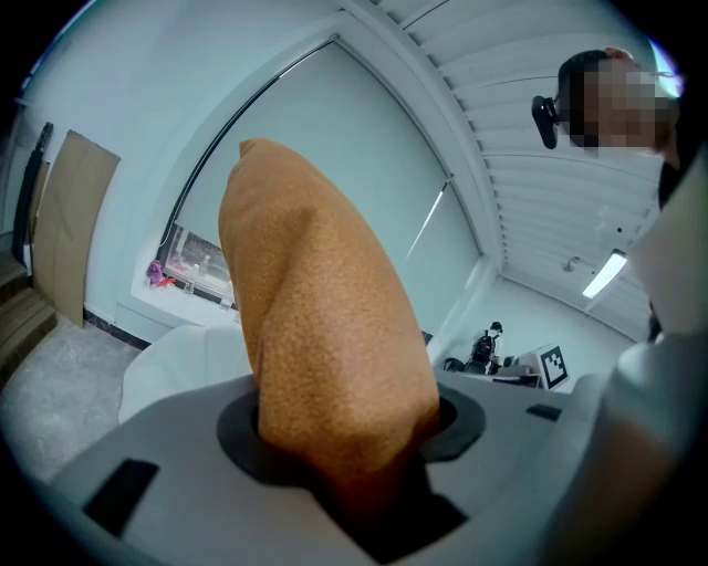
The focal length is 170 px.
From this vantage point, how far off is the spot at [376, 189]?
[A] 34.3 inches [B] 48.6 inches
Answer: [B]
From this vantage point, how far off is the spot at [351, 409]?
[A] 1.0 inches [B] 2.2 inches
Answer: [B]
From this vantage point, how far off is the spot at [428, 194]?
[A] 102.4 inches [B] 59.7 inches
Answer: [B]
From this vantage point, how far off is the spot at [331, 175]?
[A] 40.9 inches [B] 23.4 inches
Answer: [A]
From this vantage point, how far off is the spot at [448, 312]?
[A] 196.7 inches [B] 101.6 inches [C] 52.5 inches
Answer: [B]
